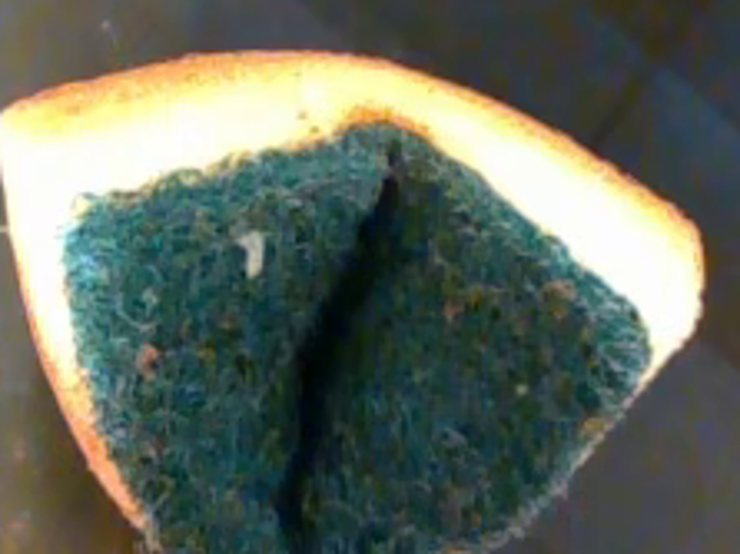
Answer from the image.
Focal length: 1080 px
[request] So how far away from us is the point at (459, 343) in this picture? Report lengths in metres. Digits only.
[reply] 0.076
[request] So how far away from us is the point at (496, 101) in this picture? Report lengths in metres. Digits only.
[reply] 0.148
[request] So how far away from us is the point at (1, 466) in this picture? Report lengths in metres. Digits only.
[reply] 0.137
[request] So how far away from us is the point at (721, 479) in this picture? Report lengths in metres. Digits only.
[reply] 0.157
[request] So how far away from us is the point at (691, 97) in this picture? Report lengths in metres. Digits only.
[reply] 0.154
